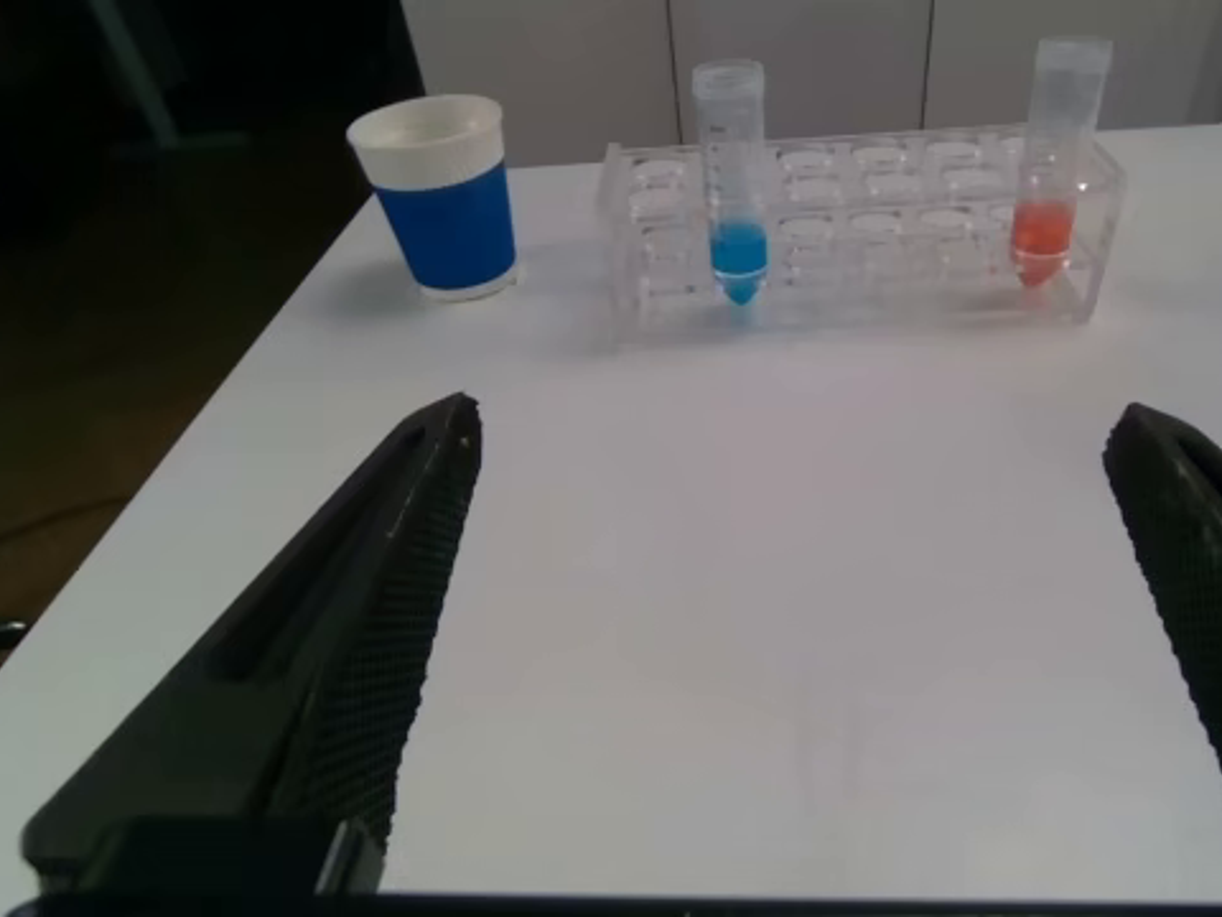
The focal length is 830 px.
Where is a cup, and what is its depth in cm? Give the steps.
Pixel: (439, 217)
Opposite edges: (421, 97), (442, 298)
Apparent size = √((442 − 421)² + (298 − 97)²) = 202 px
True size ≈ 10.8 cm
Distance from the camera = focal length × true size / apparent size = 830 × 10.8 / 202 = 44.4 cm
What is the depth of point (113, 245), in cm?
239.3
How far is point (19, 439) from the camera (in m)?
1.730
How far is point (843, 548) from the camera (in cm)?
30.6
